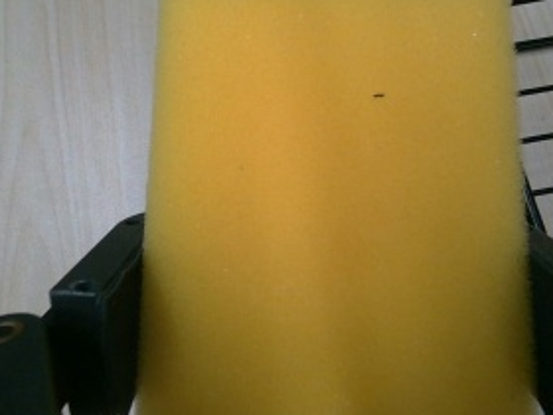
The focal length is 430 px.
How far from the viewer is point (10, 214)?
0.171m

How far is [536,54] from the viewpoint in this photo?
0.185m

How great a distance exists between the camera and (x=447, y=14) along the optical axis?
3.10 inches

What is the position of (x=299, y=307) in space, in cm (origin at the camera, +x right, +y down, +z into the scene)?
(0.4, 1.7, 7.2)

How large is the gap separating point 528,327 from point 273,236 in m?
0.047

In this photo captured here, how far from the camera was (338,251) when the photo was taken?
0.239 ft

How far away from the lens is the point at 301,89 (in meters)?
0.076

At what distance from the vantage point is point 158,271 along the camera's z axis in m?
0.075

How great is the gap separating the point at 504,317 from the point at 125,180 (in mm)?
145

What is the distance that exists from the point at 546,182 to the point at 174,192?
0.517 ft

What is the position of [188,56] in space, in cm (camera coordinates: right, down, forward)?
(-1.6, -2.7, 7.7)

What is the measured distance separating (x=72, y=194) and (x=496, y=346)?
159 mm

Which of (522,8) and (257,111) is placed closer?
(257,111)

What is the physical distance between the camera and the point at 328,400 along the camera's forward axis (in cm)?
7.1

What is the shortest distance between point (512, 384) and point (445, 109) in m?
0.049

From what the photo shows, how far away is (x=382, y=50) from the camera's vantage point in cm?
7.7

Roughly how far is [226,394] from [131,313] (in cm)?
2.1

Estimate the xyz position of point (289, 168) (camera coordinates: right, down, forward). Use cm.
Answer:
(0.2, -0.7, 7.5)

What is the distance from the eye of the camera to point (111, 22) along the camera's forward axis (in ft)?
0.636

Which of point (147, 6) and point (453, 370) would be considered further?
point (147, 6)

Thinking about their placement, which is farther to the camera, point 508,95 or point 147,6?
point 147,6
